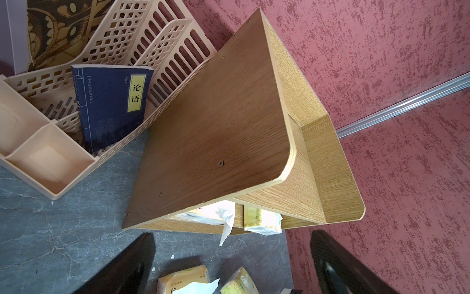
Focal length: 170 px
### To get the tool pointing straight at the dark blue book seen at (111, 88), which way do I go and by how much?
left 231 mm / up 38 mm

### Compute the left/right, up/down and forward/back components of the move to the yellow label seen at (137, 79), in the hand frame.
left 198 mm / up 49 mm / forward 301 mm

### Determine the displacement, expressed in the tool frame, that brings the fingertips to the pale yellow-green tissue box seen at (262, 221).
right 63 mm / down 211 mm / forward 189 mm

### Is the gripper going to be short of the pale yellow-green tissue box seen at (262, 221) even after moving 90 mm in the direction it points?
yes

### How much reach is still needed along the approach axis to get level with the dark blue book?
263 mm

